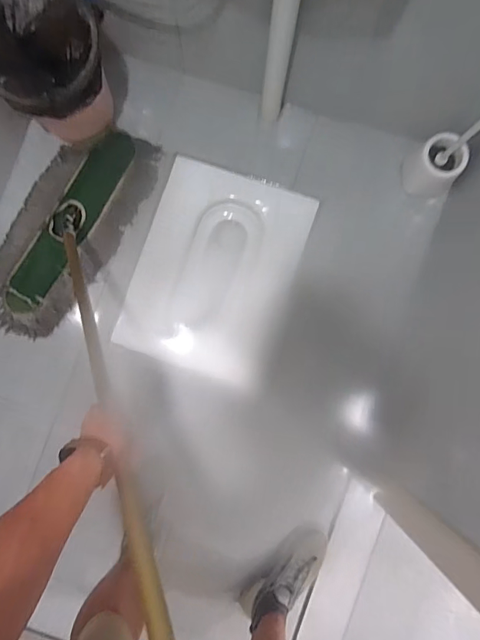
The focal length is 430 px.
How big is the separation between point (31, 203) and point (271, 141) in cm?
69.6

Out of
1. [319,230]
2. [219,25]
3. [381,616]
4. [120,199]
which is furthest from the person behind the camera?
[381,616]

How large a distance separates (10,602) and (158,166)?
3.478 ft

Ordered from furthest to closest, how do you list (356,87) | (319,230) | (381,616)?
(381,616), (319,230), (356,87)

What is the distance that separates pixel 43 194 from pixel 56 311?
329mm

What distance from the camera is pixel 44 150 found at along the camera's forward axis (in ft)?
4.033

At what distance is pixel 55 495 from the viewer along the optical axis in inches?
16.56

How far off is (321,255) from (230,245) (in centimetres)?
28.4

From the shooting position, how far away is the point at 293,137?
3.984ft

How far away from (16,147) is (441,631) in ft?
6.575

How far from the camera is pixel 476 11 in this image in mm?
812

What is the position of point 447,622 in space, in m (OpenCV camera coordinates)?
(0.684, 0.999, 1.459)

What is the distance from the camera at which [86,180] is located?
1177 millimetres

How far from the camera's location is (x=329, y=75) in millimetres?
1069

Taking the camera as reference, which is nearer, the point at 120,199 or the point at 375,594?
the point at 120,199

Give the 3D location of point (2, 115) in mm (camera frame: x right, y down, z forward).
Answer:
(-607, -521, 1065)

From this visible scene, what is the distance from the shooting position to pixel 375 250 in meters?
1.238

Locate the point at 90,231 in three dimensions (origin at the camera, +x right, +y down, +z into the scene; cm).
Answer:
(-40.6, -24.0, 114.4)

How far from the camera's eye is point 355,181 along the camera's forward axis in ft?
3.964

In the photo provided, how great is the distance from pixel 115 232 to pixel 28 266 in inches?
9.85

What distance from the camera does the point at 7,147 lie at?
112.5 cm

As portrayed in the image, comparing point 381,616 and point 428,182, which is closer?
point 428,182

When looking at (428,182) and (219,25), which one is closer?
(219,25)
